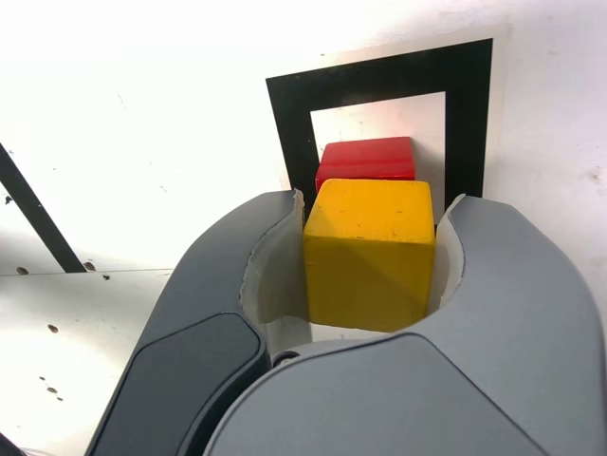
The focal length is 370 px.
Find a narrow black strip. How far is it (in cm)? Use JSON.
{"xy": [33, 213], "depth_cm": 24.7}
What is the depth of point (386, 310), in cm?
11.5
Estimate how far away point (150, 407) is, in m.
0.06
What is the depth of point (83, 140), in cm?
20.8
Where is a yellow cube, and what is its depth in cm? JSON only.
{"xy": [371, 257], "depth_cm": 10.7}
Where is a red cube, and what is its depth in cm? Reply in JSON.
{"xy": [367, 160], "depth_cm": 15.7}
